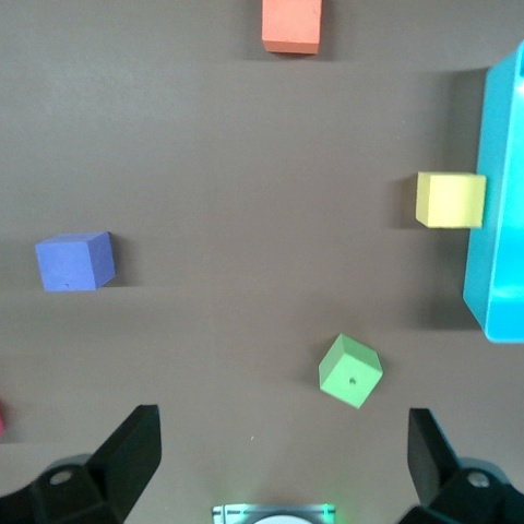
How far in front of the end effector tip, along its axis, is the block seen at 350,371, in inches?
Approximately 14.4 inches.

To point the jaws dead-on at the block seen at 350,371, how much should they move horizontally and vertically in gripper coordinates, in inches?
2.3 inches to the right and 4.8 inches down.

